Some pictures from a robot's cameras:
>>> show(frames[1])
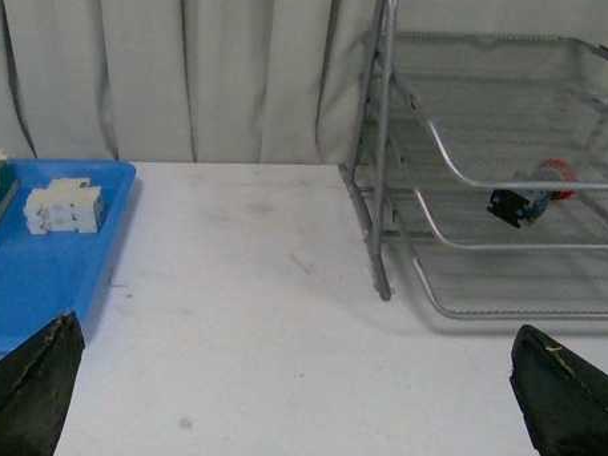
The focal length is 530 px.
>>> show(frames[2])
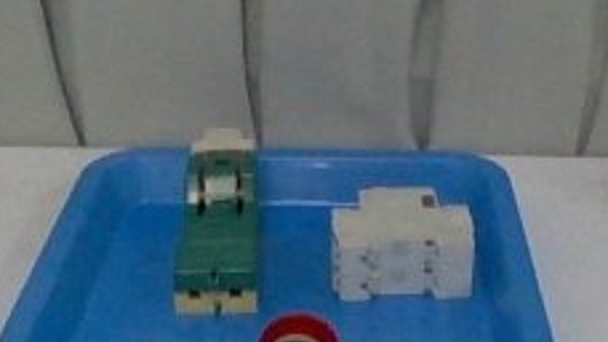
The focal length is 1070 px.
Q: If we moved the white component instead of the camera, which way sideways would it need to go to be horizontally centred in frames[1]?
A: right
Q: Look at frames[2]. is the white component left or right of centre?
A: right
